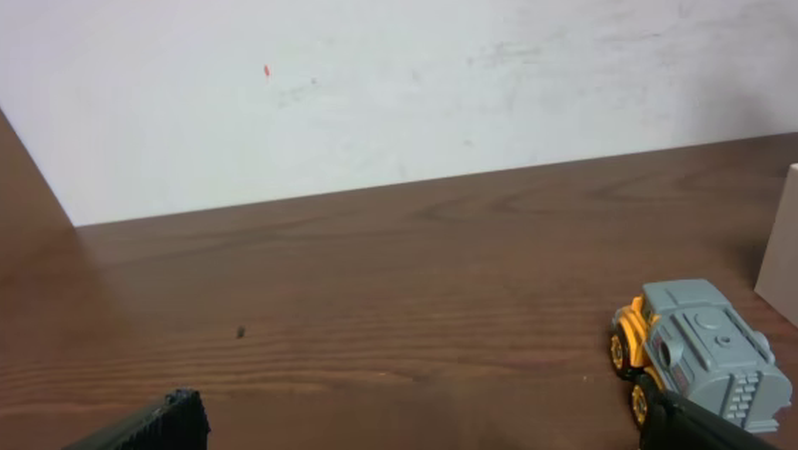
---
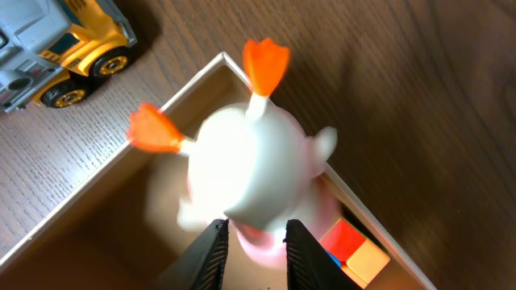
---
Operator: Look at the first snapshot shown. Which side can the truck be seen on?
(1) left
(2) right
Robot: (2)
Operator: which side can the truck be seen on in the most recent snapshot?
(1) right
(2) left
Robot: (2)
